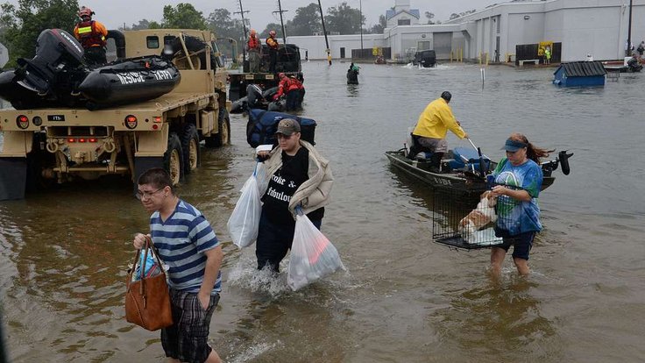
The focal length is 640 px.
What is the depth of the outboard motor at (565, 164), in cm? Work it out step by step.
Edges: (566, 150), (562, 173)
Real size ≈ 24.3 cm
Apparent size = √((566 − 562)² + (173 − 150)²) = 23 px
Distance = focal length × real size ÷ apparent size = 640 × 24.3 ÷ 23 = 676.2 cm
